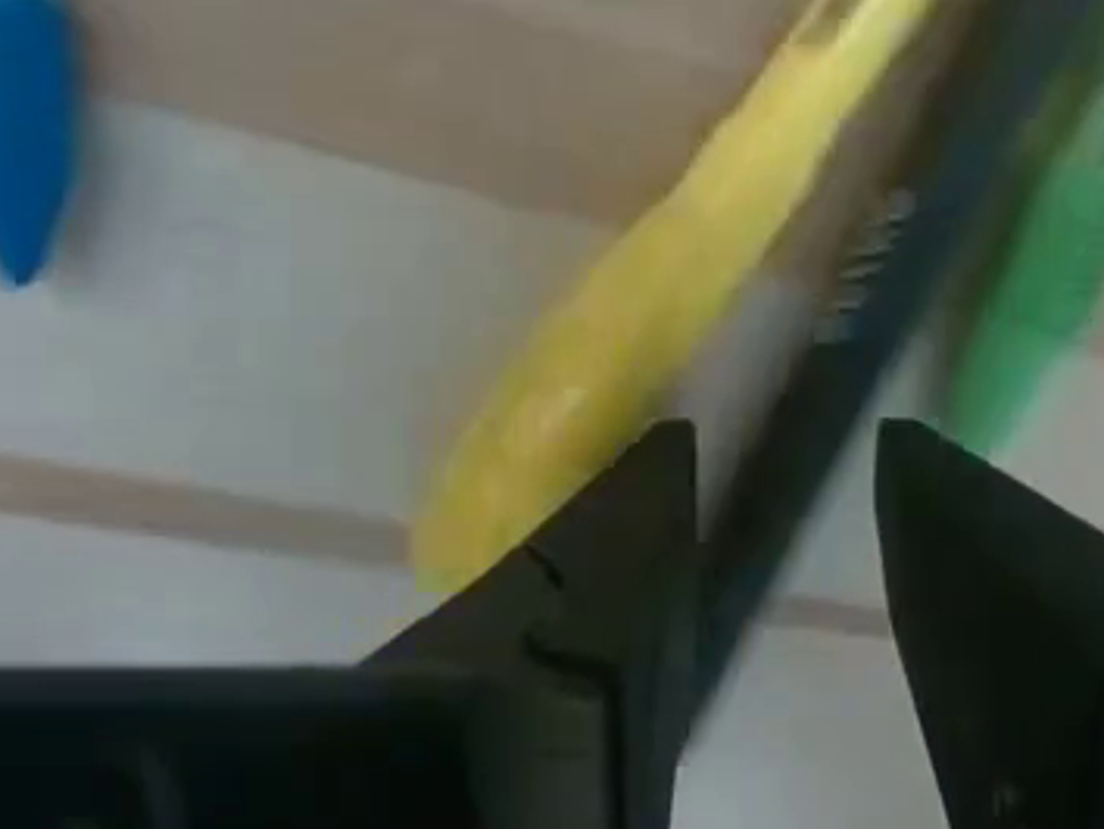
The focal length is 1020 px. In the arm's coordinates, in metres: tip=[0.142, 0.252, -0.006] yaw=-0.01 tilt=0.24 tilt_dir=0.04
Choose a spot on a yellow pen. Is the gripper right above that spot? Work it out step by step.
Yellow pen: at (615, 341)
Where the gripper would land: (780, 445)
Error right in the picture ≈ -0.018 m
Error up in the picture ≈ 0.016 m
Picture right, in the arm's axes = (cos(yaw), sin(yaw)) = (cos(-0.01), sin(-0.01)) = (1.000, -0.010)
Picture up, in the arm's axes = (-sin(yaw), cos(yaw)) = (0.010, 1.000)
Move = error right × picture right + error up × picture up = -0.018 × (1.000, -0.010) + 0.016 × (0.010, 1.000) = (-0.018, 0.016) m
New position = tip + move = (0.142, 0.252) + (-0.018, 0.016) = (0.124, 0.268) m
Length of the move = √((-0.018)² + 0.016²) = 0.024 m
Lined up (within 0.02 m)? 0.024 ≥ 0.02, so no
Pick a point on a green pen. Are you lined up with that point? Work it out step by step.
Green pen: at (1096, 141)
Where the gripper would land: (780, 445)
Error right in the picture ≈ 0.037 m
Error up in the picture ≈ 0.031 m
Picture right, in the arm's axes = (cos(yaw), sin(yaw)) = (cos(-0.01), sin(-0.01)) = (1.000, -0.010)
Picture up, in the arm's axes = (-sin(yaw), cos(yaw)) = (0.010, 1.000)
Move = error right × picture right + error up × picture up = 0.037 × (1.000, -0.010) + 0.031 × (0.010, 1.000) = (0.037, 0.031) m
New position = tip + move = (0.142, 0.252) + (0.037, 0.031) = (0.179, 0.283) m
Length of the move = √(0.037² + 0.031²) = 0.048 m
Lined up (within 0.02 m)? 0.048 ≥ 0.02, so no
